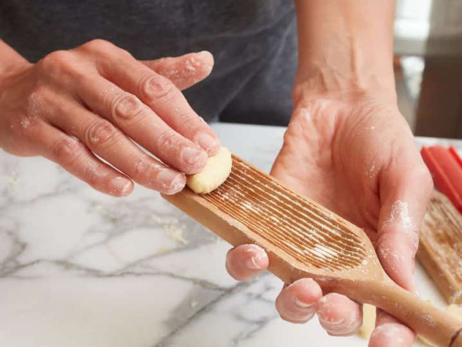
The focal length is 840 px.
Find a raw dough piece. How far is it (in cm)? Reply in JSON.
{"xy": [212, 172], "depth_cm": 43.1}
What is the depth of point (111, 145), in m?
0.437
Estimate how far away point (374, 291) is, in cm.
38.8
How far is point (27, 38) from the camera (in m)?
0.603
